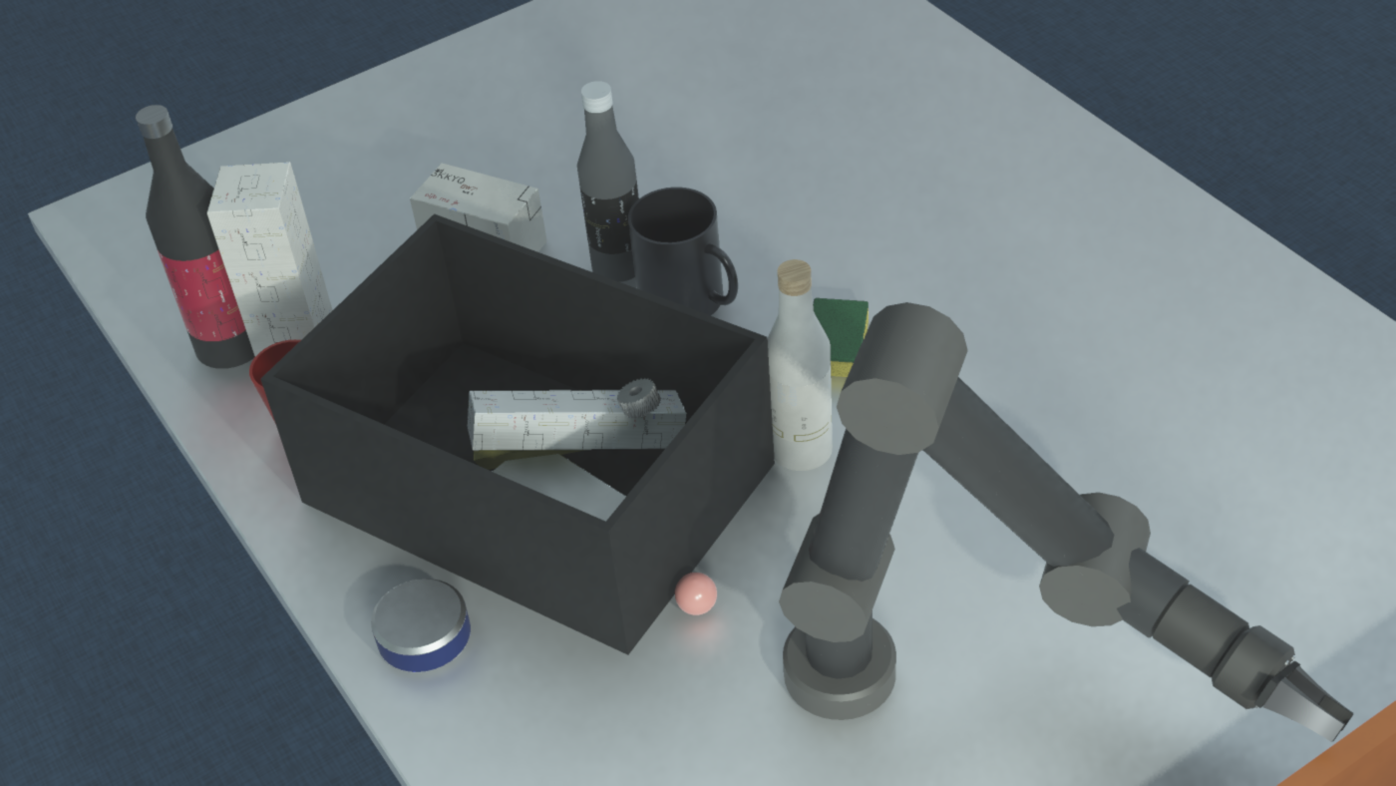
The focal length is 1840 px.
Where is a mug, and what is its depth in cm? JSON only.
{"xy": [681, 261], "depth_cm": 186.1}
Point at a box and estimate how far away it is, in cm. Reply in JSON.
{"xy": [268, 252], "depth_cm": 180.5}
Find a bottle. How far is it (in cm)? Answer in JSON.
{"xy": [606, 186], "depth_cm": 188.4}
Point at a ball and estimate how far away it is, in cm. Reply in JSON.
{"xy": [695, 593], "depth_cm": 162.9}
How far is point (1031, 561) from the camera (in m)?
1.672
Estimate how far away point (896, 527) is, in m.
1.711
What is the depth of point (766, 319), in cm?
192.1
